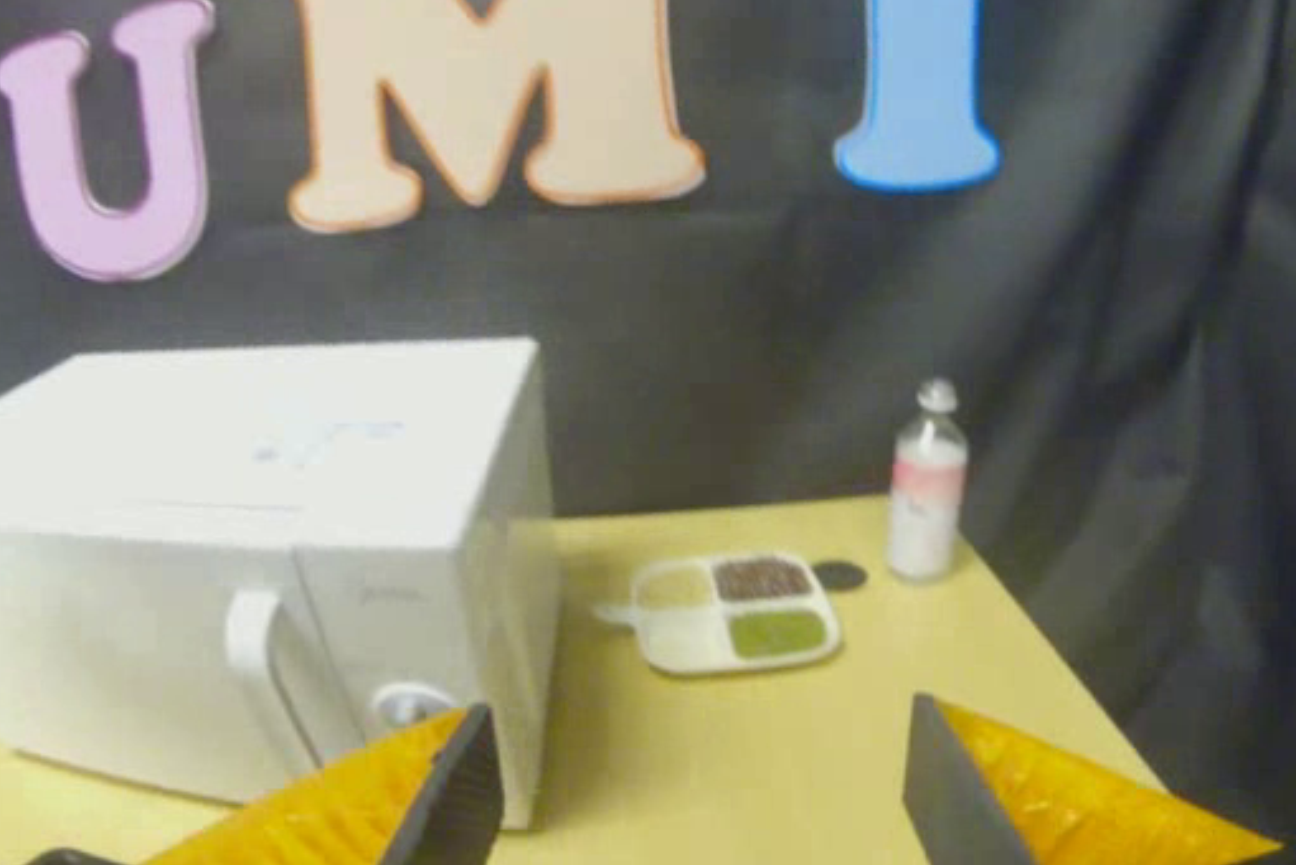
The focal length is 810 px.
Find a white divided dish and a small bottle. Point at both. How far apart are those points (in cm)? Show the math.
White divided dish: at (736, 607), depth ≈ 62.7 cm
Small bottle: at (926, 478), depth ≈ 63.4 cm
Difference across the image ≈ 19.3 cm
Depth difference = 63.4 - 62.7 = 0.7 cm
Total distance = √(difference across the image² + depth difference²) = √(19.3² + 0.7²) = 19.3 cm
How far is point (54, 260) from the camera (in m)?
0.652
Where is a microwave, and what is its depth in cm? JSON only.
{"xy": [232, 554], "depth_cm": 31.1}
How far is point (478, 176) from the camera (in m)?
0.661
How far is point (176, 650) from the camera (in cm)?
32.9
